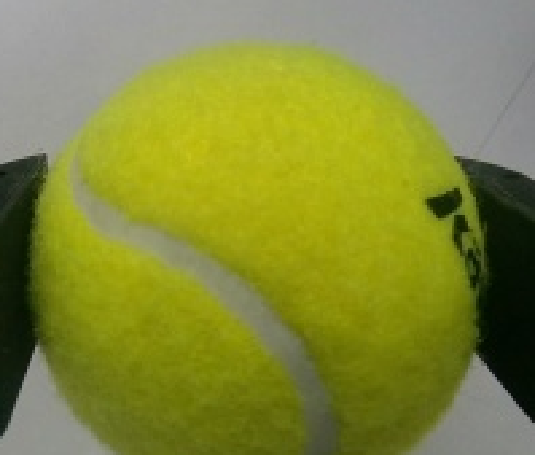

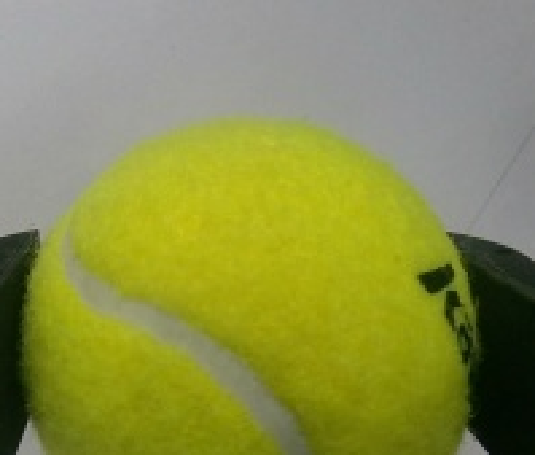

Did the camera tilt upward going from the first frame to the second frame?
yes
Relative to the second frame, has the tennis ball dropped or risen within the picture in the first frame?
risen
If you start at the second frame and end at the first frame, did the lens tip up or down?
down
